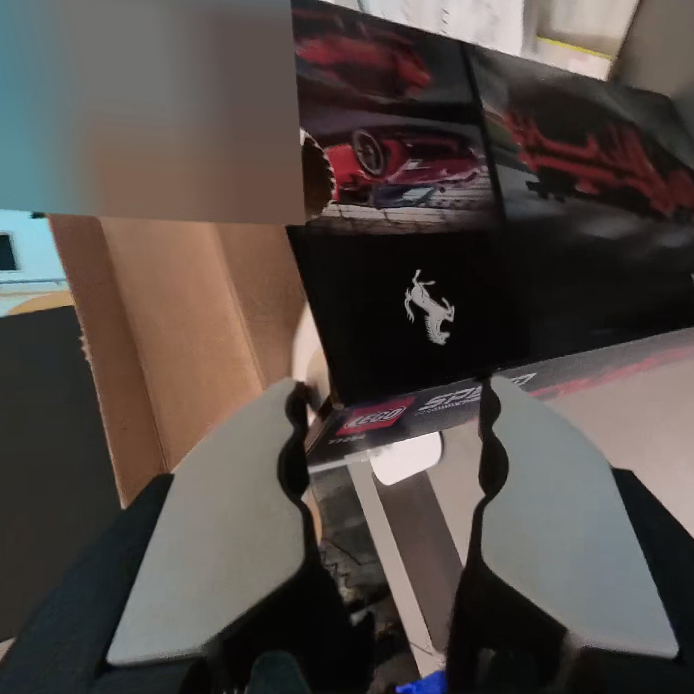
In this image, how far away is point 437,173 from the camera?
160mm

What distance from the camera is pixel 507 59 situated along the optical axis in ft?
0.679

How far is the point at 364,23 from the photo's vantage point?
0.177 metres

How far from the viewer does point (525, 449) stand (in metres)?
0.091

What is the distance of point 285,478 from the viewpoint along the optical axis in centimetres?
9.2

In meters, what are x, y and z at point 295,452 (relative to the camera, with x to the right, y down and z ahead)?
(-0.011, 0.023, 0.099)

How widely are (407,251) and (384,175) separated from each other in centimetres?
2.6

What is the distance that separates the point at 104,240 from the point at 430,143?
0.140m

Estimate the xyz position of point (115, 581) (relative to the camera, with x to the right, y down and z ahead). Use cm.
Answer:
(-3.5, 3.7, 7.1)

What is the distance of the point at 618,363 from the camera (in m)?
0.198

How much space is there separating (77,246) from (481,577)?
201 millimetres

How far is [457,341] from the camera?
0.444 feet

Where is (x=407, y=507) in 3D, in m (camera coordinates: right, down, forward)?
(0.079, 0.208, 0.564)

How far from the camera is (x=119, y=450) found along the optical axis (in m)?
0.173

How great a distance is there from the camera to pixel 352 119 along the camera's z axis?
154mm
